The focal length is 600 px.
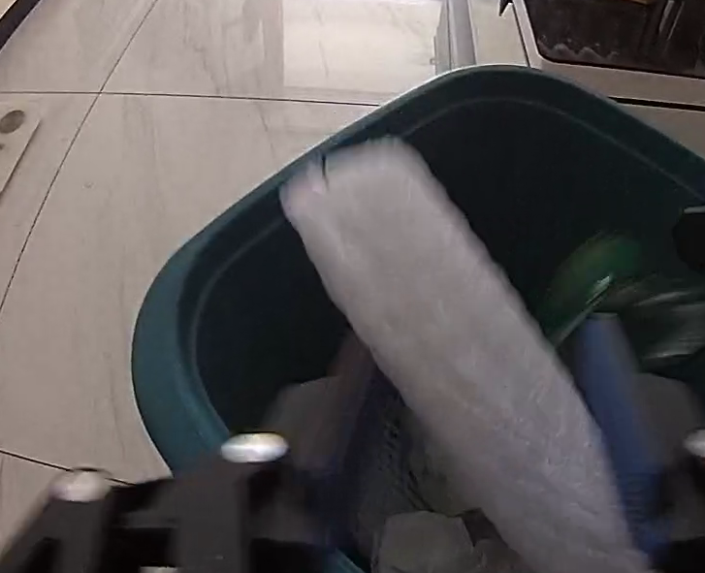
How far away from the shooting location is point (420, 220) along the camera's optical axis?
3.92 inches

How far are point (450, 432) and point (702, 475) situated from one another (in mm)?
41

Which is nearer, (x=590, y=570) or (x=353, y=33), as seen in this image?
(x=590, y=570)

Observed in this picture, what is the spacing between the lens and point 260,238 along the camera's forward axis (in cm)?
18.8

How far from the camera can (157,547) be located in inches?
2.97

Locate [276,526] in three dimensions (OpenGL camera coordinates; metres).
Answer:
(-0.011, -0.032, -0.074)

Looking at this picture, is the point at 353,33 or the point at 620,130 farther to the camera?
the point at 353,33

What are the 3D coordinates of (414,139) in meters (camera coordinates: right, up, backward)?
(0.022, 0.053, -0.210)

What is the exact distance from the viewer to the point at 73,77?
50.83 inches

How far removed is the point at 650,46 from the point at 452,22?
0.829 metres

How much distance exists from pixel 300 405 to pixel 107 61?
147.9 centimetres

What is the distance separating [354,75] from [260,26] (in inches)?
12.85

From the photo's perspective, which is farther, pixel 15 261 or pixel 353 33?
pixel 353 33

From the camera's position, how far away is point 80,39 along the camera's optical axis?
1.380 meters

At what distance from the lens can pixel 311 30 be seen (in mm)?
1414

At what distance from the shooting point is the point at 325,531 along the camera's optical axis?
0.076 meters

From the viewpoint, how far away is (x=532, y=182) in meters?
0.238

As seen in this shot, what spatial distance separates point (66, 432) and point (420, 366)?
2.900ft

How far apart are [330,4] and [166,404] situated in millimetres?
1558

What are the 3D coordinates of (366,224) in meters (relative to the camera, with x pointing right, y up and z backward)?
(0.002, 0.010, -0.101)

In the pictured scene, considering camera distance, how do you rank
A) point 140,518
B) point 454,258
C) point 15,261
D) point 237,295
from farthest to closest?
point 15,261
point 237,295
point 454,258
point 140,518

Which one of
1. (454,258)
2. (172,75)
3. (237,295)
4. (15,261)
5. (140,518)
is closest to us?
(140,518)

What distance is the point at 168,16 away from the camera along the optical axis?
1.445 meters
